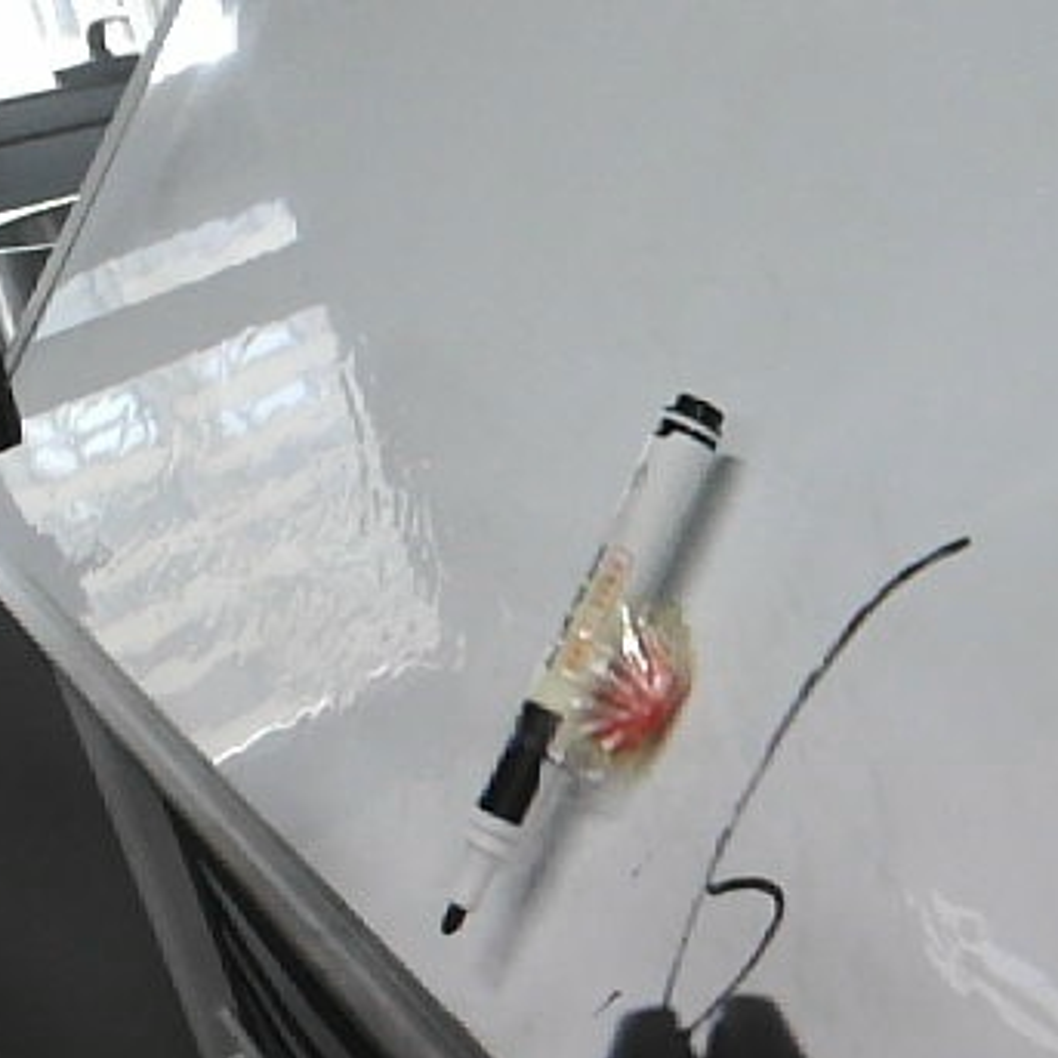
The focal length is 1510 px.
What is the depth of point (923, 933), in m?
0.283
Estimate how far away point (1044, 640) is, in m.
0.282
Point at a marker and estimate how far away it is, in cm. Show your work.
Location: (624, 578)
Edge pixels: (456, 931), (708, 402)
Span in pixels = √((708 - 456)² + (931 - 402)²) = 586 px
Actual span ≈ 13.7 cm
Depth = focal length × actual span / span in pixels = 1510 × 13.7 / 586 = 35.3 cm
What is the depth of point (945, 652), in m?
0.298
